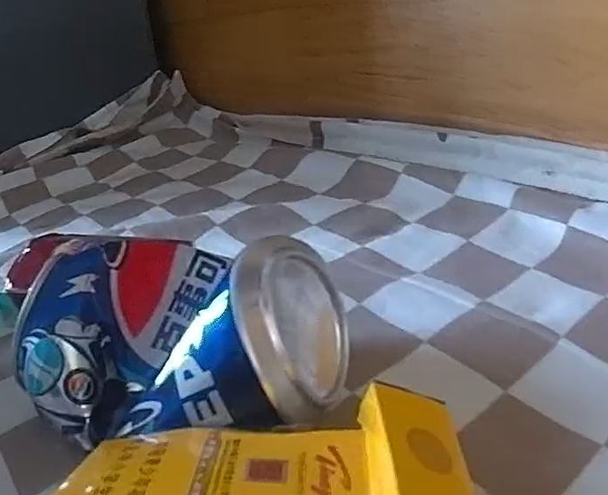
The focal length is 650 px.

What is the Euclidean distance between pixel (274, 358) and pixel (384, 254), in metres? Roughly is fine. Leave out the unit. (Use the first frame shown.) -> 0.15
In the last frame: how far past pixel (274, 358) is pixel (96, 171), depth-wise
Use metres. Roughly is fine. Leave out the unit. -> 0.35
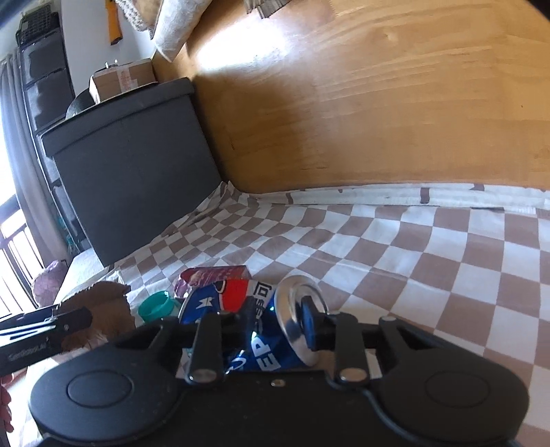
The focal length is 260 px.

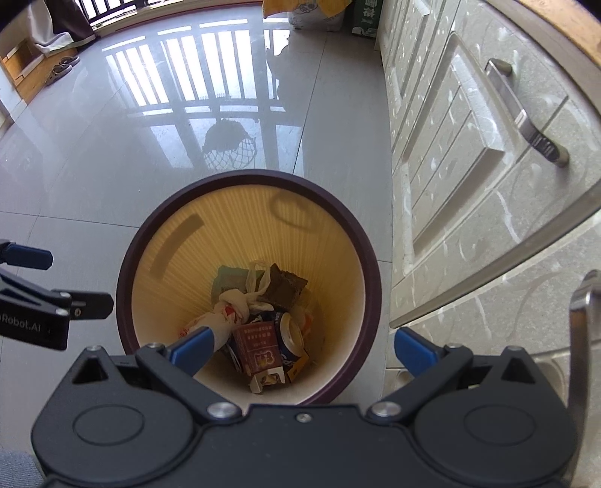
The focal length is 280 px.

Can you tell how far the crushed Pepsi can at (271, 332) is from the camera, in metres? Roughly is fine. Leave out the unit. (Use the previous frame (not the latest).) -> 0.12
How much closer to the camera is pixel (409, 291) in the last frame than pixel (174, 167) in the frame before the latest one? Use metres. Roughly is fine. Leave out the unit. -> 0.18
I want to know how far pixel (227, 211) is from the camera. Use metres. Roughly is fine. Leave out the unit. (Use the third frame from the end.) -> 0.39
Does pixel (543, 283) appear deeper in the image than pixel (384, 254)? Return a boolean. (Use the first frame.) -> False
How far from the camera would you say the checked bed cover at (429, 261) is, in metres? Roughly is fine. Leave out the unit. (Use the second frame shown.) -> 0.20
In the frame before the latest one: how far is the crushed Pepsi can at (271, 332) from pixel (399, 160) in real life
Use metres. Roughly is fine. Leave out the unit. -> 0.26
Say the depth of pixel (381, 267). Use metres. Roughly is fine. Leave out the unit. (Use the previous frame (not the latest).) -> 0.22
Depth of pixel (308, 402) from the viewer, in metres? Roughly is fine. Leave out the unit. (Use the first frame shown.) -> 0.18
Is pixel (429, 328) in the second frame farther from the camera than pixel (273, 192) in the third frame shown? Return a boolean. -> False
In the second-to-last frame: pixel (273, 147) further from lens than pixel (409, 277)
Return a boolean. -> True
